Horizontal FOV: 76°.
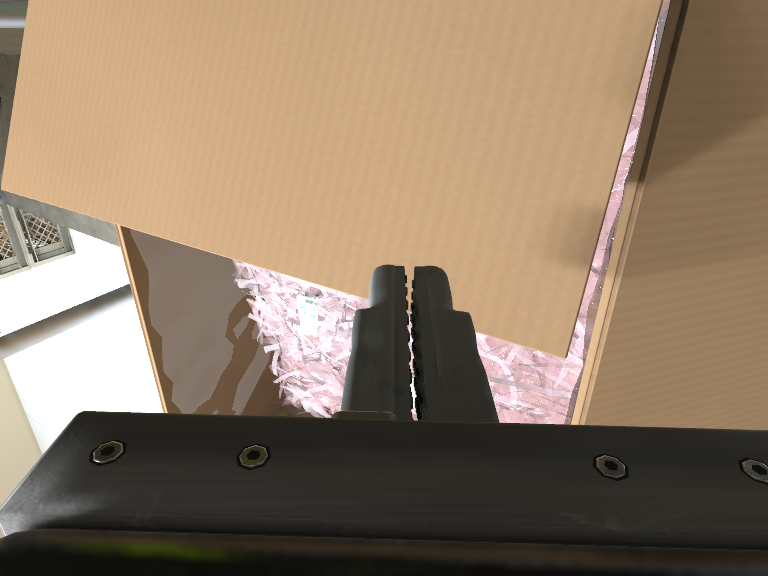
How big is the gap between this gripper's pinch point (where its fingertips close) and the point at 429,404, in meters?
0.068

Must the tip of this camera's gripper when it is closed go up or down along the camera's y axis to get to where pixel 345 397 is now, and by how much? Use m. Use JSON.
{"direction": "down", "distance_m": 0.021}

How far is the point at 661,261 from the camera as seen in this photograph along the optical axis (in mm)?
275

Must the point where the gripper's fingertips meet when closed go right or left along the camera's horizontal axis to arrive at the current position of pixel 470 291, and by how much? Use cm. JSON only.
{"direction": "right", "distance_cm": 3.1}

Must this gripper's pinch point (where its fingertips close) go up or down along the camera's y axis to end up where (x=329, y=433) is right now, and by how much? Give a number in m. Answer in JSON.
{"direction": "down", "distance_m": 0.021}

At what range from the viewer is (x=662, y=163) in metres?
0.244

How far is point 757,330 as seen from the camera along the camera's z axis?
33.6 cm

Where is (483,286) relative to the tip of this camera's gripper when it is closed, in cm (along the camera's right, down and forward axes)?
(3.7, -0.2, 5.6)

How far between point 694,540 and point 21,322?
2.834 metres

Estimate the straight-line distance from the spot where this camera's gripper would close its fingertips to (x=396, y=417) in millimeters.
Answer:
76

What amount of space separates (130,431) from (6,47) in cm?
142.4

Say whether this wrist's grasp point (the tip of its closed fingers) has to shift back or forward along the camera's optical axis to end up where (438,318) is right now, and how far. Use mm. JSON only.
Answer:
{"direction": "back", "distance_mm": 36}

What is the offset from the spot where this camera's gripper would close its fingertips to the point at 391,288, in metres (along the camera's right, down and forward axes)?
(-0.006, -0.001, -0.021)

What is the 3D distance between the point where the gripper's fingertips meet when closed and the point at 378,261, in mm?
84

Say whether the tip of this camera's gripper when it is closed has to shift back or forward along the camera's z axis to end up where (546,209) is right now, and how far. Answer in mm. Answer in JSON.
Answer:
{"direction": "forward", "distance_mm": 44}

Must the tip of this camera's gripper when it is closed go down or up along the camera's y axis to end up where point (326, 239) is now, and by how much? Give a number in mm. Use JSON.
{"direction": "up", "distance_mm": 27}

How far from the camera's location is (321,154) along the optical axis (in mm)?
263

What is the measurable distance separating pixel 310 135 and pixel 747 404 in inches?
14.90

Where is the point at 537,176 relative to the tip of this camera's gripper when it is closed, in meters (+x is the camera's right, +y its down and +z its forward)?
(0.058, -0.049, 0.046)

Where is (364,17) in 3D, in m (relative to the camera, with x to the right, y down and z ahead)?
(-0.010, -0.139, 0.252)
